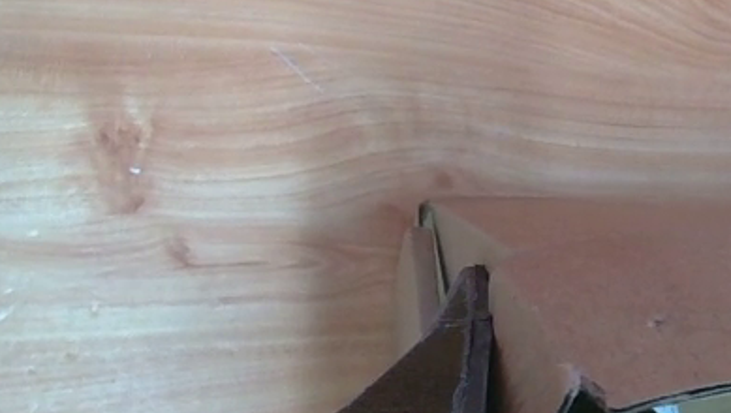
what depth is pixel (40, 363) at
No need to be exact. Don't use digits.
twenty-three centimetres
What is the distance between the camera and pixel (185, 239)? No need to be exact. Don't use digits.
twenty-four centimetres
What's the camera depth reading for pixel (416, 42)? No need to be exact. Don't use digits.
twenty-five centimetres
